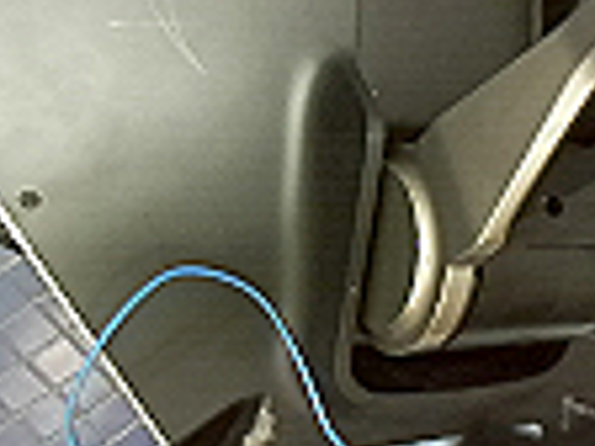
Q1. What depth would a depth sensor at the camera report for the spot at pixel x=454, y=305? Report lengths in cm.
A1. Estimated at 23.6cm.

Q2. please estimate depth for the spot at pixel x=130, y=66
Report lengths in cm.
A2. 26.0cm or so.

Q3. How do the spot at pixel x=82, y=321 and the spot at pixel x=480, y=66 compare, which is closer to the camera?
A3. The spot at pixel x=82, y=321 is closer to the camera.

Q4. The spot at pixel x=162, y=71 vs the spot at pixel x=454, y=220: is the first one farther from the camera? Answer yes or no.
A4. yes

